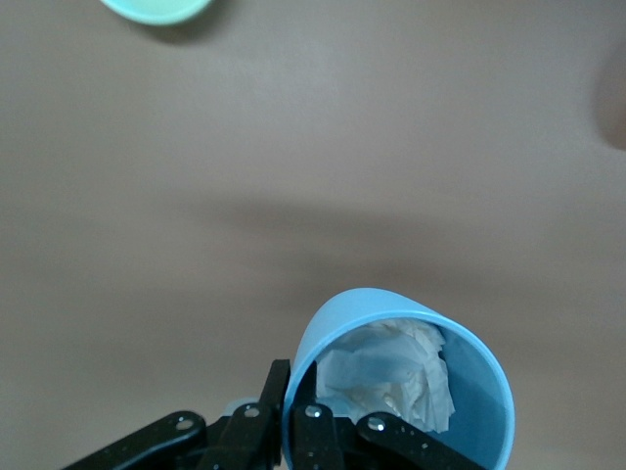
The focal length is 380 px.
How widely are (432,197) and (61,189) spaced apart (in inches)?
16.78

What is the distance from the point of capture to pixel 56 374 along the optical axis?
0.484m

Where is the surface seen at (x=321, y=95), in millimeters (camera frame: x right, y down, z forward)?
(6, -156, 412)

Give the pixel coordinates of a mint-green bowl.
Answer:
(156, 8)

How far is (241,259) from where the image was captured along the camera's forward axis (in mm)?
456

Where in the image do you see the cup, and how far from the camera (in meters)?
(484, 392), 0.151 meters

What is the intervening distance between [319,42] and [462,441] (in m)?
0.383

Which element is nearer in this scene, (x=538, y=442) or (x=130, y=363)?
(x=130, y=363)

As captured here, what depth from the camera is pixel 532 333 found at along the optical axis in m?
0.504

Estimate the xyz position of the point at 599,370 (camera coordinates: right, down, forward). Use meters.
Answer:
(0.395, 0.183, 0.525)

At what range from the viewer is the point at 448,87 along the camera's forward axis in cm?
41.7

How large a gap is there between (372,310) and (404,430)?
47 mm

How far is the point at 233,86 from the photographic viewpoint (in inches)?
15.94

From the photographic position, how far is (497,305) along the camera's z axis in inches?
19.30

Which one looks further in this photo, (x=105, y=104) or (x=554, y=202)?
(x=554, y=202)

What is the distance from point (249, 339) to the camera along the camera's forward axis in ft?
1.589

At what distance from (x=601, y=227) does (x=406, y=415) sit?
44.4 centimetres

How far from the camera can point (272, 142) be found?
1.385ft

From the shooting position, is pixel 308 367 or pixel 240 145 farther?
pixel 240 145
